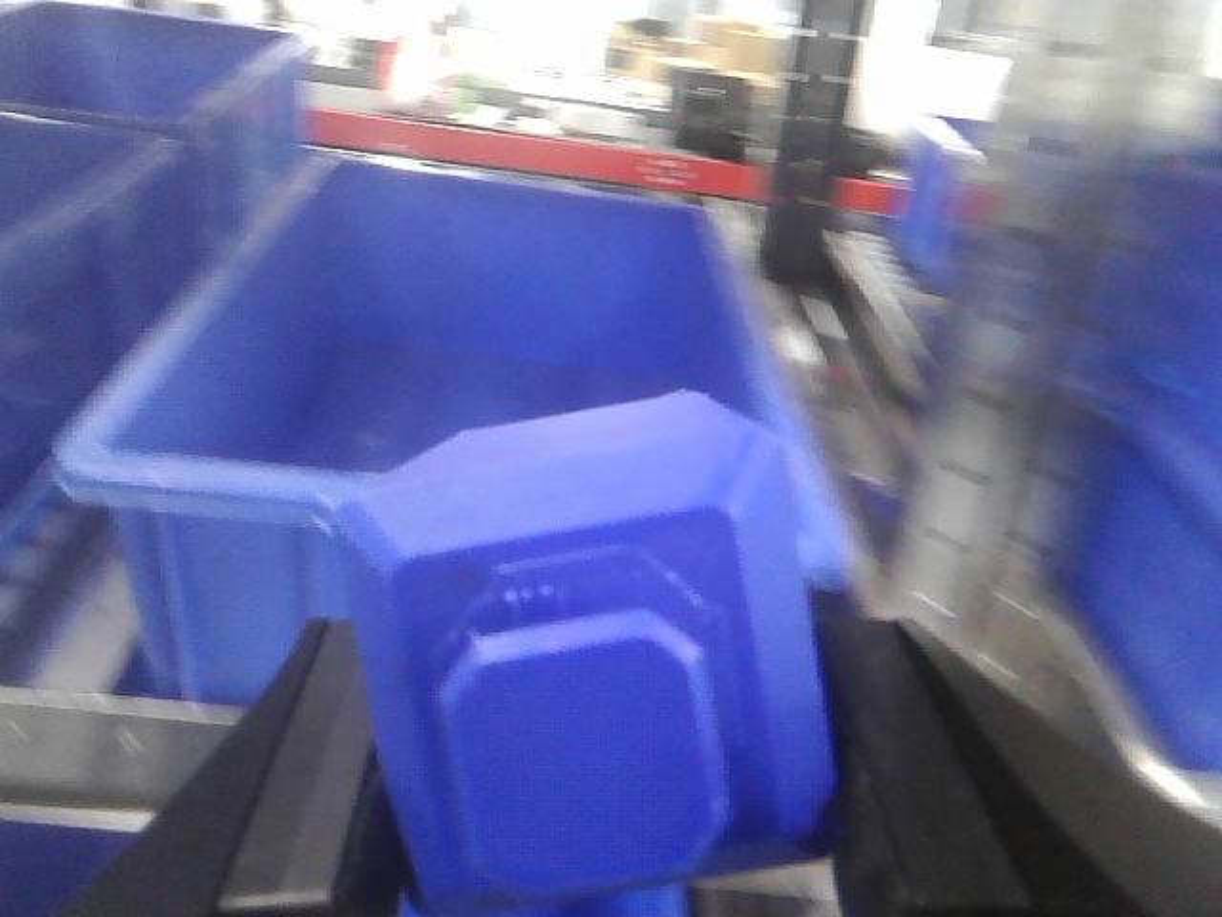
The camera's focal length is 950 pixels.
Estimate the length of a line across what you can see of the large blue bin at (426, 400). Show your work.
True size ≈ 41.2 cm
Opposite edges: (62, 470), (762, 337)
Size in the image = √((762 - 62)² + (470 - 337)²) = 713 px
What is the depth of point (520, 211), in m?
0.85
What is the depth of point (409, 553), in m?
0.08
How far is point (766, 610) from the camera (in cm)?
8.7
